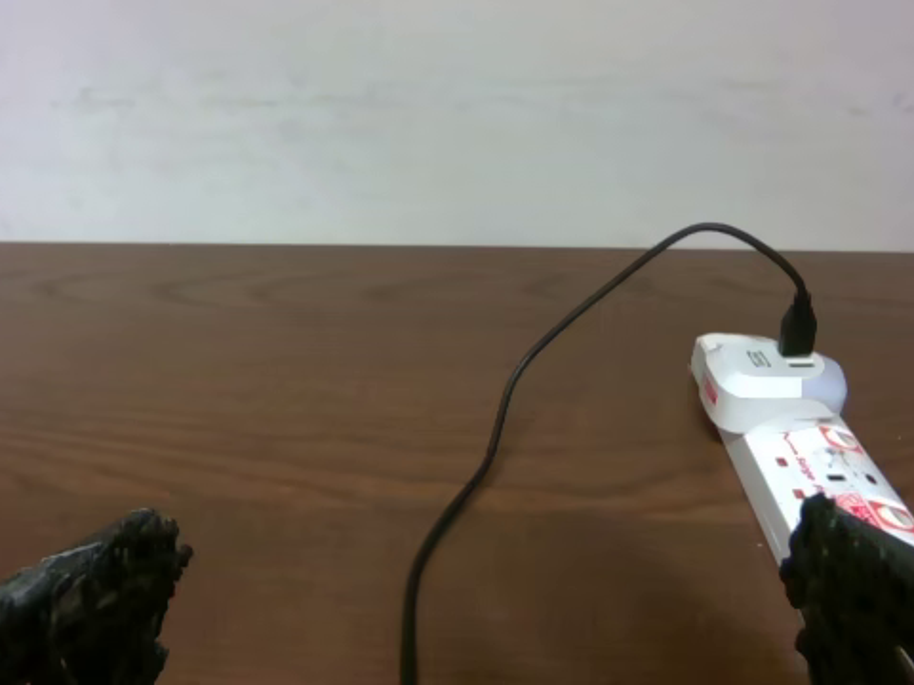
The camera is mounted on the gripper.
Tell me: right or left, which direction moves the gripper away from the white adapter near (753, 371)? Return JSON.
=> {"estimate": "left"}
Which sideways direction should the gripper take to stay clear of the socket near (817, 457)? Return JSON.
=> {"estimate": "left"}
